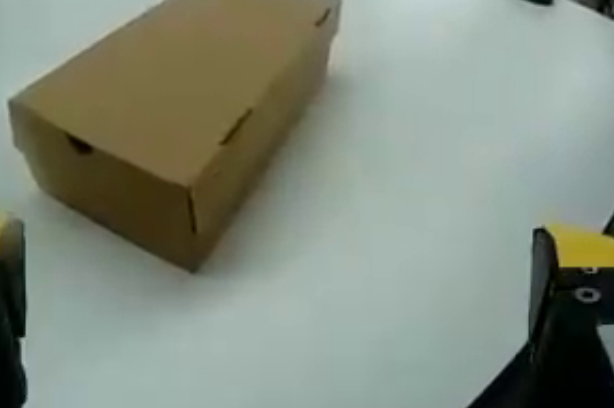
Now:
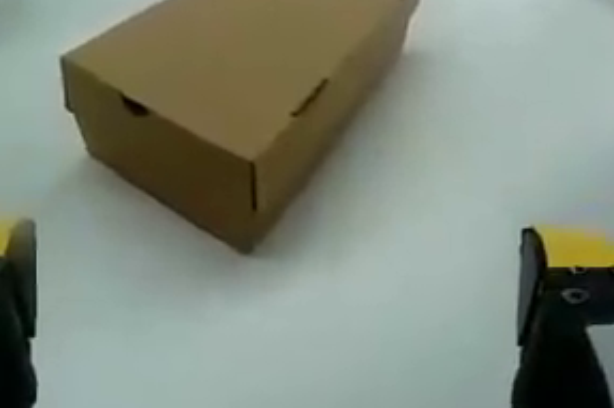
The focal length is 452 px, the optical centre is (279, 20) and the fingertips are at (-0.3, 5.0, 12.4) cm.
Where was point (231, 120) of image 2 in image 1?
[167, 150]
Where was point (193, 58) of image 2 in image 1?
[129, 96]
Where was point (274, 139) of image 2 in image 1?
[206, 167]
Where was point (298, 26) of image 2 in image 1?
[223, 61]
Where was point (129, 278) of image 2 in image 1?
[86, 301]
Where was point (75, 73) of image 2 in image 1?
[22, 115]
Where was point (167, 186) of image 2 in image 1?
[113, 215]
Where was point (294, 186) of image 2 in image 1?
[229, 209]
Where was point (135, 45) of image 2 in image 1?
[77, 86]
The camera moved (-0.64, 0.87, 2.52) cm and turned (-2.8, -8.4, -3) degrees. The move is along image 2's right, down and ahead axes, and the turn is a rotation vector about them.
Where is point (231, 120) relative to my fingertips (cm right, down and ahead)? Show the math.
In image 1: (167, 150)
Lens distortion: small
With the camera's turn undone = (167, 150) rotated by (2.8, 8.4, 3) degrees = (230, 119)
Shift in x = 230 - 231 = -1 px, too small to triangulate
Depth by eye ≈ 23.0 cm
Right of the camera = (x - centre x) × depth / focal length = (231 - 279) × 23.0 / 452 = -2.4 cm
Down from the camera = (y - centre y) × depth / focal length = (120 - 20) × 23.0 / 452 = 5.1 cm
Offset = (right, down, depth) - fingertips = (-2.4, 5.1, 23.0) - (-0.3, 5.0, 12.4) = (-2.1, 0.1, 10.6) cm
Between the fingers? no
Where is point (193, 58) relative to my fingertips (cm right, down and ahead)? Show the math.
In image 1: (129, 96)
Lens distortion: small
With the camera's turn undone = (129, 96) rotated by (2.8, 8.4, 3) degrees = (197, 65)
Shift in y = 65 - 58 = 7 px, too small to triangulate
Depth by eye ≈ 27.9 cm
Right of the camera = (x - centre x) × depth / focal length = (193 - 279) × 27.9 / 452 = -5.3 cm
Down from the camera = (y - centre y) × depth / focal length = (58 - 20) × 27.9 / 452 = 2.3 cm
Offset = (right, down, depth) - fingertips = (-5.3, 2.3, 27.9) - (-0.3, 5.0, 12.4) = (-5.0, -2.7, 15.5) cm
Between the fingers? no
